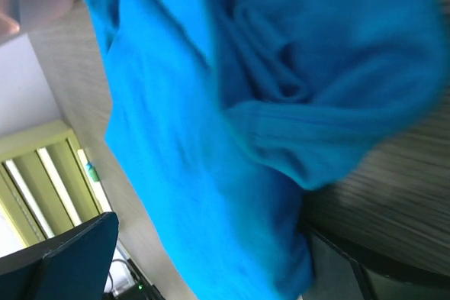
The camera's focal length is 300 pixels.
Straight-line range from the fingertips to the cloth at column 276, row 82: 7.3 centimeters.
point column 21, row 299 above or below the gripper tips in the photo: Below.
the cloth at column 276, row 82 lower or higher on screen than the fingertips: Higher.
